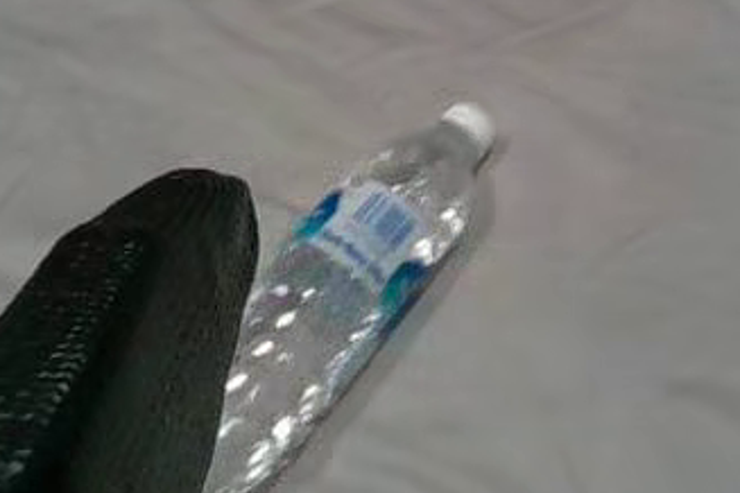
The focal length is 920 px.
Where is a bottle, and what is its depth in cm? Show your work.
Position in the image: (340, 283)
Edges: (276, 256), (386, 340)
Apparent size = √((386 - 276)² + (340 - 256)²) = 138 px
Real size ≈ 5.7 cm
Distance = focal length × real size / apparent size = 920 × 5.7 / 138 = 38.0 cm
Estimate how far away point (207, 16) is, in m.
0.53
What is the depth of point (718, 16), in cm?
50.1
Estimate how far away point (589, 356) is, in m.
0.36
